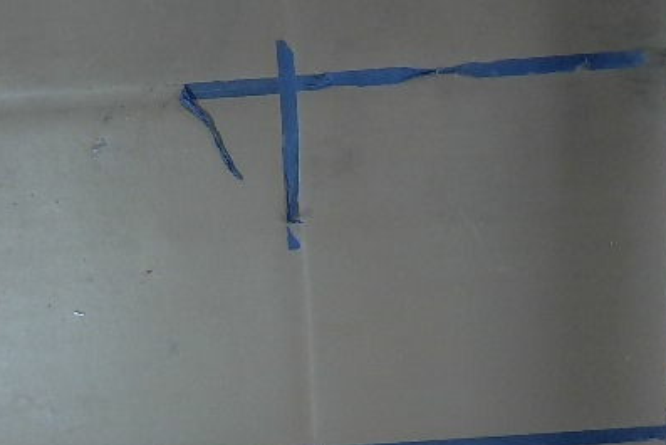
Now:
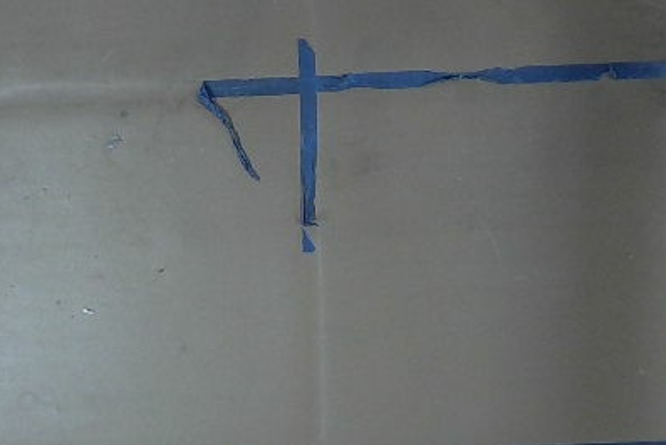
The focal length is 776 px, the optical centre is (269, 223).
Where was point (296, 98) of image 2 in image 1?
[276, 98]
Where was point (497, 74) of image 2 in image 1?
[473, 68]
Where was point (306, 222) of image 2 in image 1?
[290, 220]
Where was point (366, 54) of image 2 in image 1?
[344, 53]
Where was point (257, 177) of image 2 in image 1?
[240, 176]
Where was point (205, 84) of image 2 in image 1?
[187, 87]
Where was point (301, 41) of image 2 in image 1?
[279, 42]
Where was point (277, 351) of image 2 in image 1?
[266, 348]
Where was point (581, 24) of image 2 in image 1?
[554, 16]
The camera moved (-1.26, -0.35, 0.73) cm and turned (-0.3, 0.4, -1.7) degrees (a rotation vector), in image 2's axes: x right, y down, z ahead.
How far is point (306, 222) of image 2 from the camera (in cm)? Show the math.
Same point in image 1: (290, 220)
Lens distortion: small
Corrected for the turn = (290, 220) rotated by (0.3, -0.4, 1.7) degrees = (285, 216)
Parallax in x = 285 − 306 = -21 px
Pixels from centre = 285 − 269 = 16 px
Depth = (focal length × move right − pixels from centre × move ahead) ÷ parallax = (776 × (-1.26) − 16 × 0.73) ÷ (-21) = (-977.76 − 11.68) ÷ (-21) = -989.44 ÷ (-21) = 47.1 cm
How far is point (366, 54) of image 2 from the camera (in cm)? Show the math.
Same point in image 1: (344, 53)
Lens distortion: small
Corrected for the turn = (344, 53) rotated by (0.3, -0.4, 1.7) degrees = (344, 51)
Parallax in x = 344 − 366 = -22 px
Pixels from centre = 344 − 269 = 75 px
Depth = (focal length × move right − pixels from centre × move ahead) ÷ parallax = (776 × (-1.26) − 75 × 0.73) ÷ (-22) = (-977.76 − 54.75) ÷ (-22) = -1032.51 ÷ (-22) = 46.9 cm
